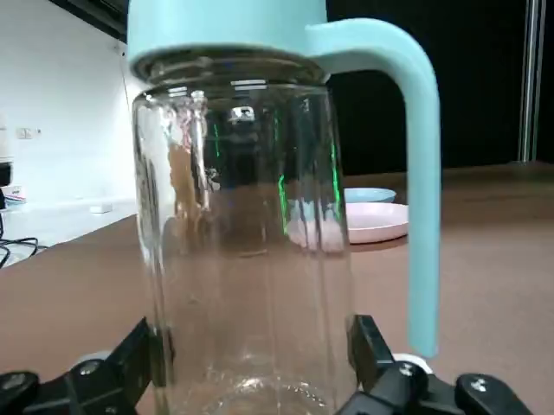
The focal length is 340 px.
The spot at pixel (35, 381) and the spot at pixel (523, 62): which one is nearer to the camera?
the spot at pixel (35, 381)
The spot at pixel (537, 49) and the spot at pixel (402, 298): which one is nearer to the camera?
the spot at pixel (402, 298)
The spot at pixel (311, 373) and the spot at pixel (499, 162): which one is nearer to the camera?
the spot at pixel (311, 373)
I need to know: is the spot at pixel (501, 102) over 60 cm from the camera? Reply YES or NO.
YES
